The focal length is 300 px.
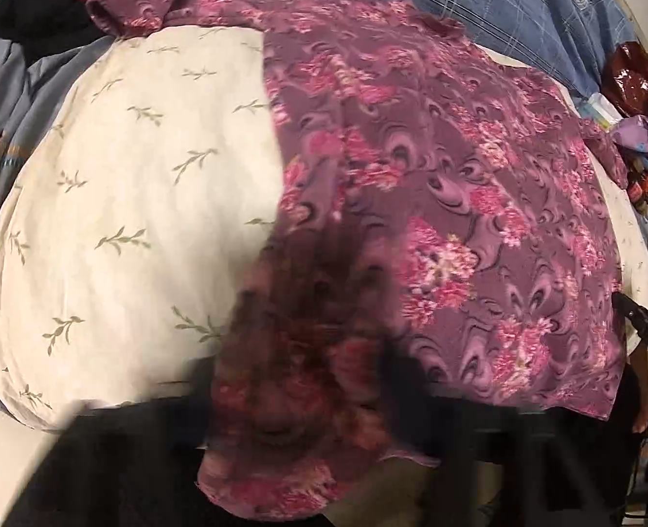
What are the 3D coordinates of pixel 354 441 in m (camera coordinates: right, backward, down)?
(0.011, -0.086, 0.059)

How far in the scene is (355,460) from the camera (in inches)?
3.34

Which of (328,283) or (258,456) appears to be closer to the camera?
(258,456)

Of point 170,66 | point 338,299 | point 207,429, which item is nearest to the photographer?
point 207,429

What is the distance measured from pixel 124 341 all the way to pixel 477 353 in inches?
5.38

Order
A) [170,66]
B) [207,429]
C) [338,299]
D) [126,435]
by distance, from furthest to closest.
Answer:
[170,66]
[338,299]
[207,429]
[126,435]

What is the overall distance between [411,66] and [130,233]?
0.220 m

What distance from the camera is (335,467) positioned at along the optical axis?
0.083 metres

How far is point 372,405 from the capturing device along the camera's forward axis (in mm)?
89

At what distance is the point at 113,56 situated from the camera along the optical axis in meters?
0.139

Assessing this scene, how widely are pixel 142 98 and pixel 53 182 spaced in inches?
2.72

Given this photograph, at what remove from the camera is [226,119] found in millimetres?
136

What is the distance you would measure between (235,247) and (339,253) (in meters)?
0.040

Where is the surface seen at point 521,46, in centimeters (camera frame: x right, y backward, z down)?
(37.0, -34.6, -38.8)

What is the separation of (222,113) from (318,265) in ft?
0.326

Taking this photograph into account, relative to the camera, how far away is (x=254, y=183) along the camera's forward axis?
12.4 centimetres

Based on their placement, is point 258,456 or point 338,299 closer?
point 258,456

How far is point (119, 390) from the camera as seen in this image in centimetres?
8.2

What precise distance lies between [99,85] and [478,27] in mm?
536

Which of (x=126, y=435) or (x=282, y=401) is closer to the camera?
(x=126, y=435)

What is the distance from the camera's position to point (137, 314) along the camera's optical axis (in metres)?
0.094

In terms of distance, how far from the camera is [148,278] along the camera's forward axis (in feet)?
0.329

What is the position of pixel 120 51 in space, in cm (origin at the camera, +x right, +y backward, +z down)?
(-15.0, -14.2, -15.9)
